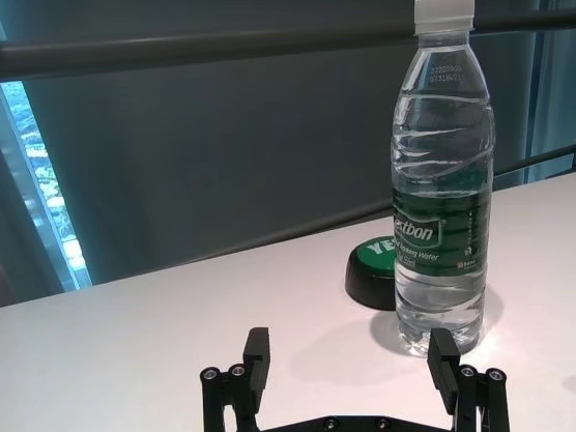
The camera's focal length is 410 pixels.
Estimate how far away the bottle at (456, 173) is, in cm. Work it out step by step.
Actual size ≈ 5.8 cm
Edges: (392, 173), (492, 173)
Size in the image = 492 - 392 = 100 px
Depth = focal length · actual size / size in the image = 410 · 5.8 / 100 = 23.8 cm
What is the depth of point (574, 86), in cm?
127.4
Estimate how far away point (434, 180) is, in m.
0.233
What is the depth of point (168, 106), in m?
0.794
